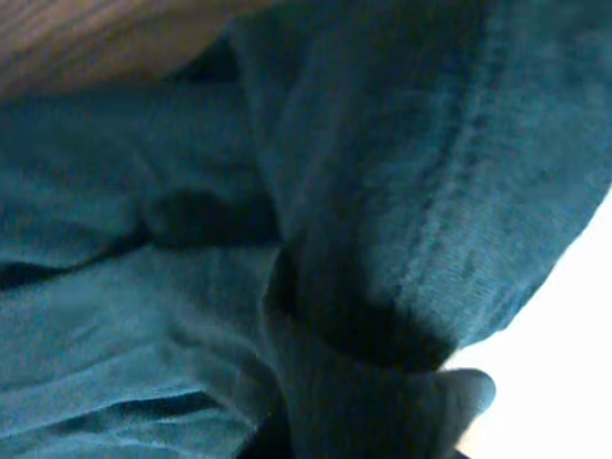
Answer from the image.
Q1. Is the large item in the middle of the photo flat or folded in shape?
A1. It is folded and bunched up, with uneven creases.

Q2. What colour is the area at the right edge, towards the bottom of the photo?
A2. It is a bright white.

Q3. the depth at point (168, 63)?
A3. Approx. 128 mm

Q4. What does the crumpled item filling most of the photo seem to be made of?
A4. Woven fabric

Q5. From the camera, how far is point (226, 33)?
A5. Approx. 123 mm

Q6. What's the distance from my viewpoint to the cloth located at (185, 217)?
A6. Approx. 147 mm

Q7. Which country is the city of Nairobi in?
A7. Nairobi is in Kenya.

